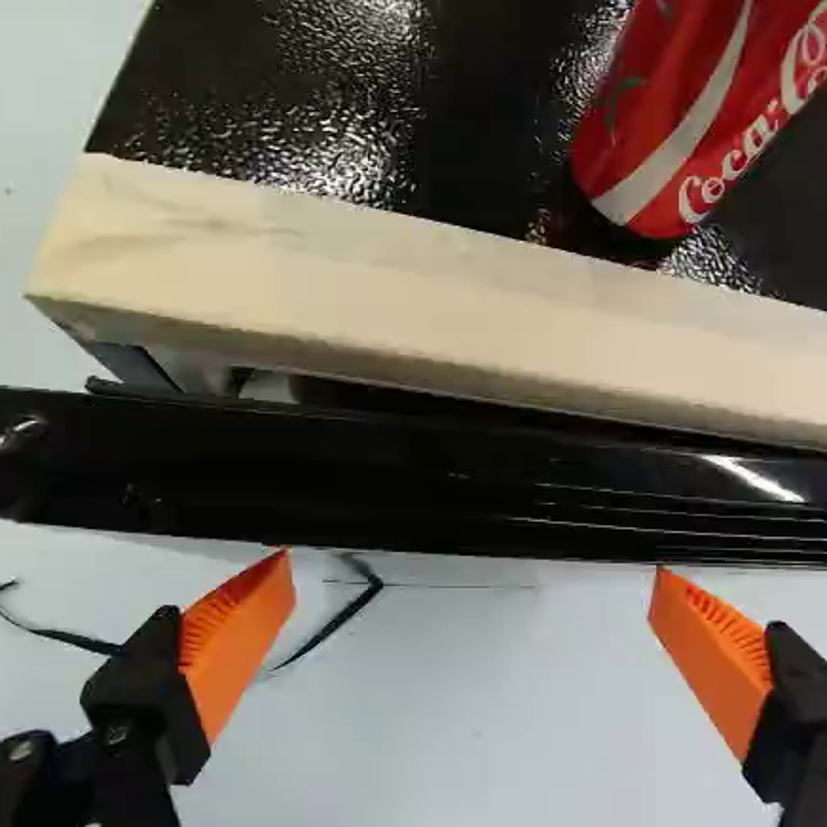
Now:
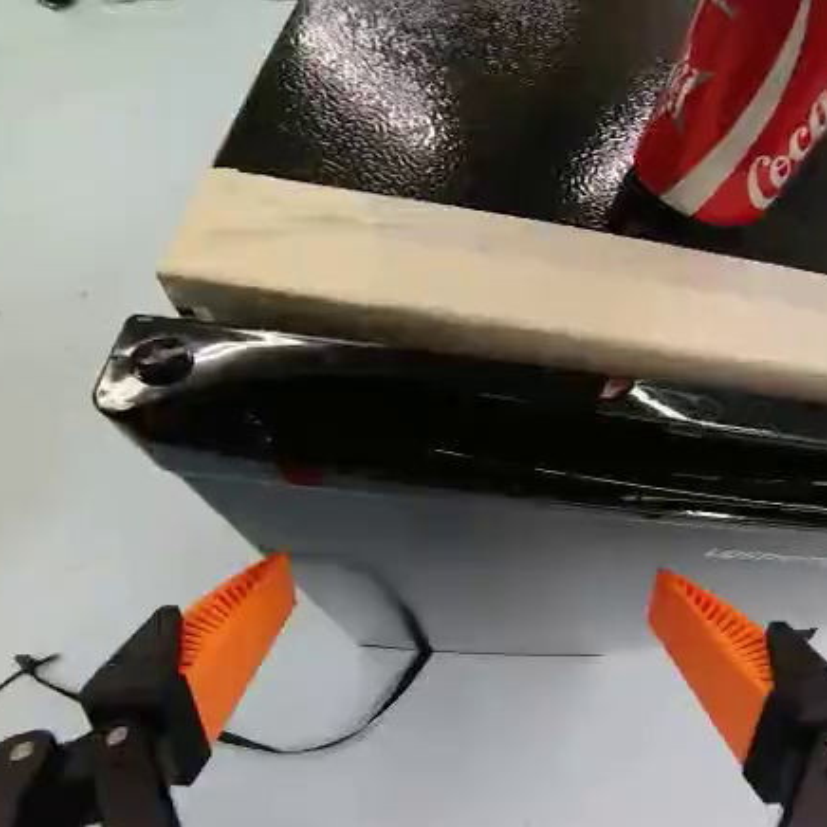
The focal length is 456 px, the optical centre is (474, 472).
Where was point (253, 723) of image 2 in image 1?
hidden
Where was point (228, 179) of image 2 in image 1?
[102, 168]
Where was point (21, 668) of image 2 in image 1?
out of view
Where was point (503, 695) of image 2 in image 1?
[455, 616]
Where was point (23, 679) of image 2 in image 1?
out of view
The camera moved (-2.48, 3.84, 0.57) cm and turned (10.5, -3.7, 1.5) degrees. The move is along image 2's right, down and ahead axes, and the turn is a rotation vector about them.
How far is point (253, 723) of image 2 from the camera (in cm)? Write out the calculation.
Same point in image 1: hidden, so can't triangulate
Depth: about 71.6 cm
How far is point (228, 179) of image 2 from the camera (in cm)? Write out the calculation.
Same point in image 1: (102, 168)
Lens distortion: small
Without the rotation = (102, 168) rotated by (-10.5, 3.7, -1.5) degrees = (173, 295)
Disparity in y = 295 - 179 = 116 px
Pixels from centre = 295 - 472 = -177 px
Depth = (focal length * move down - pixels from centre * move ahead) / disparity = (456 * 3.84 - (-177) * 0.57) / 116 = (1751.04 - (-100.89)) / 116 = 1851.93 / 116 = 16.0 cm
